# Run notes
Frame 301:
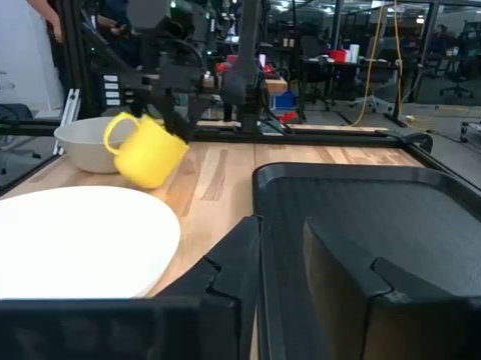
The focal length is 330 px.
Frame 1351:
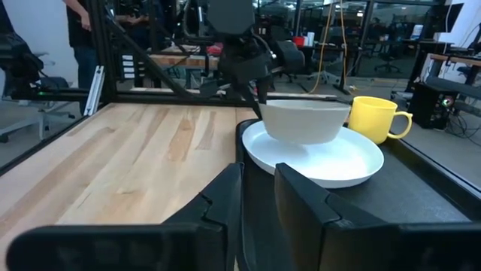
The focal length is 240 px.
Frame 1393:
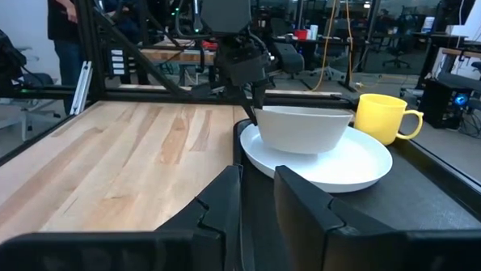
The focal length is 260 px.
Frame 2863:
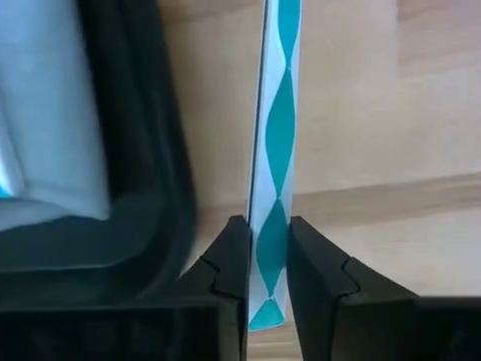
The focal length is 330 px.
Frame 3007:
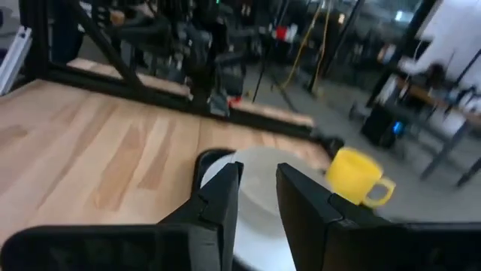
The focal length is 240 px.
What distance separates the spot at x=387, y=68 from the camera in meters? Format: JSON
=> {"answer_m": 3.64}
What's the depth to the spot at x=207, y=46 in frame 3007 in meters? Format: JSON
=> {"answer_m": 0.51}
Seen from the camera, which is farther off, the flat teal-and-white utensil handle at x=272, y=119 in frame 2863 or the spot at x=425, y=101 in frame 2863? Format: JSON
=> {"answer": "spot at x=425, y=101 in frame 2863"}
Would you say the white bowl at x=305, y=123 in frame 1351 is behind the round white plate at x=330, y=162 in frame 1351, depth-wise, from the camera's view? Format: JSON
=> {"answer": false}
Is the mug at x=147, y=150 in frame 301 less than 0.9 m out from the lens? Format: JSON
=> {"answer": true}
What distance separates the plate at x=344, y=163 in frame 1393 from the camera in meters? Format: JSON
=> {"answer_m": 0.45}
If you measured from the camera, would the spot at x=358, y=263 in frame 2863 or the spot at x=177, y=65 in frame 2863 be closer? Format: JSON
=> {"answer": "spot at x=358, y=263 in frame 2863"}
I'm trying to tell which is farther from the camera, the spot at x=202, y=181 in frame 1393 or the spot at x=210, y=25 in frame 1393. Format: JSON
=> {"answer": "spot at x=202, y=181 in frame 1393"}
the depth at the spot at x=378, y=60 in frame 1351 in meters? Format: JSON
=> {"answer_m": 4.10}
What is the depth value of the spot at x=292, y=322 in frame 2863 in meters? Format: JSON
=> {"answer_m": 0.19}
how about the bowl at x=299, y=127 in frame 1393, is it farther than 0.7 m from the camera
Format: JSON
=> {"answer": false}
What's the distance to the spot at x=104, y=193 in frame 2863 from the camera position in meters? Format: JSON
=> {"answer_m": 0.16}
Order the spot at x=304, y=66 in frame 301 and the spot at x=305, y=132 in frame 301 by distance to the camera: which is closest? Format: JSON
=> {"answer": "spot at x=305, y=132 in frame 301"}
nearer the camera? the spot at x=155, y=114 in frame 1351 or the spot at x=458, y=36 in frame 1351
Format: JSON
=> {"answer": "spot at x=155, y=114 in frame 1351"}
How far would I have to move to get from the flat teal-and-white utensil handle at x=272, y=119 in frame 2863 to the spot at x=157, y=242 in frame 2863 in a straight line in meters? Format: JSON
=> {"answer_m": 0.10}
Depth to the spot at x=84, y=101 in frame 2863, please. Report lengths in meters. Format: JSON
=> {"answer_m": 0.14}
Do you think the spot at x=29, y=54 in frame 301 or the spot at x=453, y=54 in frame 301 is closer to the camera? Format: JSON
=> {"answer": "spot at x=29, y=54 in frame 301"}
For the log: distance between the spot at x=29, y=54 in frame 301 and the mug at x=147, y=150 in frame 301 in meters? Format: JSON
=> {"answer_m": 3.39}
